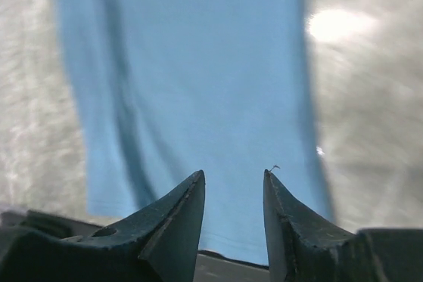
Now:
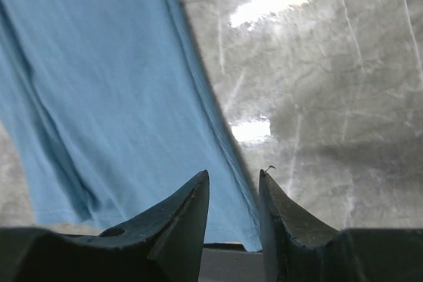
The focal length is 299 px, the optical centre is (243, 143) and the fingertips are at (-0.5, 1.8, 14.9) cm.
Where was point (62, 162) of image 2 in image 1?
[132, 160]
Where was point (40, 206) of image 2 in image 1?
[96, 197]
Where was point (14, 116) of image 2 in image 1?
[95, 109]
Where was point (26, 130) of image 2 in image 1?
[102, 124]
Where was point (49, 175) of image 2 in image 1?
[117, 170]
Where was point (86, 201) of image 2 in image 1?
[147, 201]
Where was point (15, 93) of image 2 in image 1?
[102, 88]
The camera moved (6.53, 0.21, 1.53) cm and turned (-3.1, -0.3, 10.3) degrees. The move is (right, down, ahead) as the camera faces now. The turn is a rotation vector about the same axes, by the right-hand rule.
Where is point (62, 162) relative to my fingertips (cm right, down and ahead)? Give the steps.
In image 1: (132, 160)
Lens distortion: small
Without the rotation = (132, 160) rotated by (3.1, 0.3, -10.3) degrees = (137, 163)
Disparity in x = 137 - 62 = 75 px
Pixels from centre = 137 - 243 = -106 px
Depth = (focal length · move right - pixels from centre · move ahead) / disparity = (299 · 6.53 - (-106) · 1.53) / 75 = (1952.47 - (-162.18)) / 75 = 2114.65 / 75 = 28.2 cm
Right of the camera ≈ -17.3 cm
Down from the camera ≈ 1.8 cm
From the fingertips = (right, down, depth) - fingertips = (-17.3, 1.8, 28.2) - (-0.5, 1.8, 14.9) = (-16.8, 0.0, 13.3) cm
Would the fingertips close on that exact spot? no
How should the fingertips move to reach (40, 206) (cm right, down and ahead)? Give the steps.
In image 1: (96, 197)
Lens distortion: small
Without the rotation = (96, 197) rotated by (3.1, 0.3, -10.3) degrees = (110, 205)
Disparity in x = 110 - 40 = 70 px
Pixels from centre = 110 - 243 = -133 px
Depth = (focal length · move right - pixels from centre · move ahead) / disparity = (299 · 6.53 - (-133) · 1.53) / 70 = (1952.47 - (-203.49)) / 70 = 2155.96 / 70 = 30.8 cm
Right of the camera ≈ -21.3 cm
Down from the camera ≈ 6.5 cm
From the fingertips = (right, down, depth) - fingertips = (-21.3, 6.5, 30.8) - (-0.5, 1.8, 14.9) = (-20.8, 4.7, 15.9) cm
Would the fingertips close on that exact spot? no
